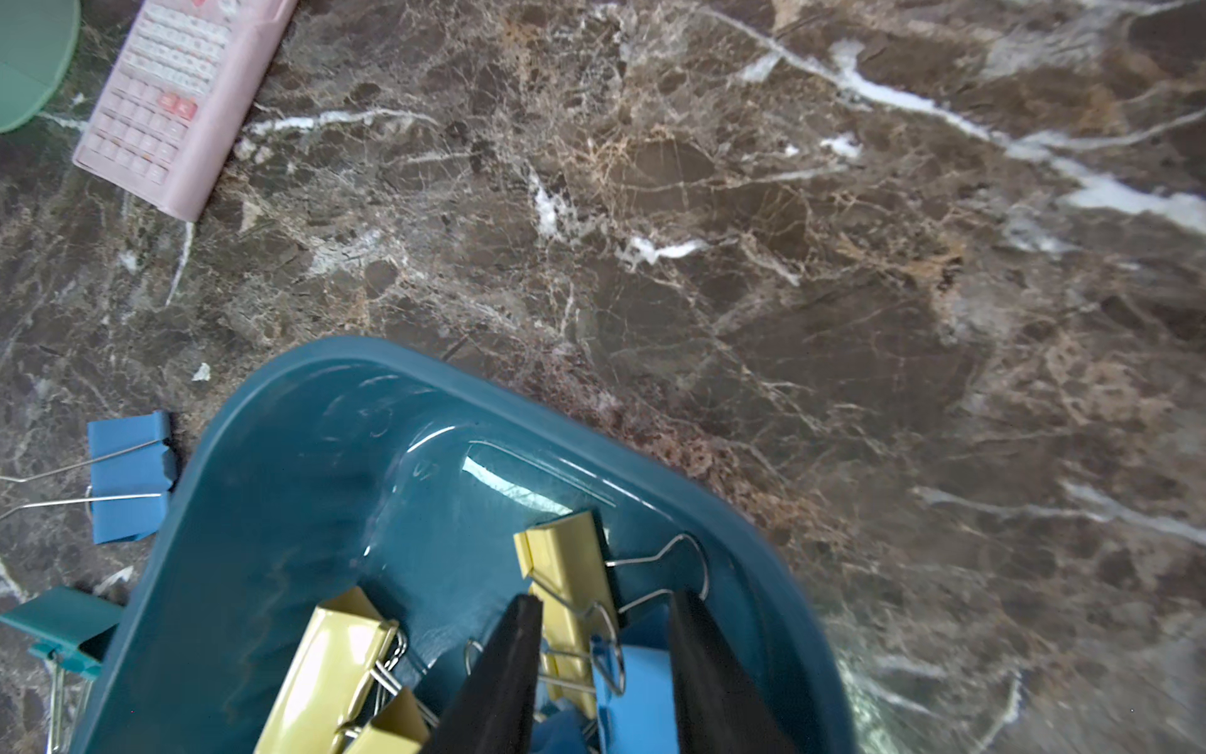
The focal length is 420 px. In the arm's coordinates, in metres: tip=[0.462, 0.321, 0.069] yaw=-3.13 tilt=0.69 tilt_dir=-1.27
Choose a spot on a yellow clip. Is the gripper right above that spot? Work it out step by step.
Yellow clip: pixel (349, 634)
Spot straight below the gripper: (634, 568)
Gap right in the picture ~ -0.097 m
Gap up in the picture ~ -0.022 m
Picture right, in the arm's axes = (cos(yaw), sin(yaw)) = (cos(-3.13), sin(-3.13)) = (-1.000, -0.012)
Picture up, in the arm's axes = (-sin(yaw), cos(yaw)) = (0.012, -1.000)
Move = gap right * picture right + gap up * picture up = -0.097 * (-1.000, -0.012) + (-0.022) * (0.012, -1.000) = (0.097, 0.023) m
New position = tip + move = (0.462, 0.321) + (0.097, 0.023) = (0.559, 0.344) m
Length of the move = sqrt(0.097**2 + 0.023**2) = 0.100 m
Lined up (within 0.02 m)? 0.100 >= 0.02, so no
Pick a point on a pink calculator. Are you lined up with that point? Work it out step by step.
Pink calculator: pixel (198, 48)
Spot straight below the gripper: (634, 568)
Gap right in the picture ~ -0.208 m
Gap up in the picture ~ 0.216 m
Picture right, in the arm's axes = (cos(yaw), sin(yaw)) = (cos(-3.13), sin(-3.13)) = (-1.000, -0.012)
Picture up, in the arm's axes = (-sin(yaw), cos(yaw)) = (0.012, -1.000)
Move = gap right * picture right + gap up * picture up = -0.208 * (-1.000, -0.012) + 0.216 * (0.012, -1.000) = (0.211, -0.214) m
New position = tip + move = (0.462, 0.321) + (0.211, -0.214) = (0.673, 0.107) m
Length of the move = sqrt(0.211**2 + (-0.214)**2) = 0.301 m
Lined up (within 0.02 m)? 0.301 >= 0.02, so no
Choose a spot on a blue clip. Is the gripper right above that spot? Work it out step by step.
Blue clip: pixel (140, 472)
Spot straight below the gripper: (634, 568)
Gap right in the picture ~ -0.220 m
Gap up in the picture ~ 0.028 m
Picture right, in the arm's axes = (cos(yaw), sin(yaw)) = (cos(-3.13), sin(-3.13)) = (-1.000, -0.012)
Picture up, in the arm's axes = (-sin(yaw), cos(yaw)) = (0.012, -1.000)
Move = gap right * picture right + gap up * picture up = -0.220 * (-1.000, -0.012) + 0.028 * (0.012, -1.000) = (0.220, -0.025) m
New position = tip + move = (0.462, 0.321) + (0.220, -0.025) = (0.682, 0.296) m
Length of the move = sqrt(0.220**2 + (-0.025)**2) = 0.221 m
Lined up (within 0.02 m)? 0.221 >= 0.02, so no
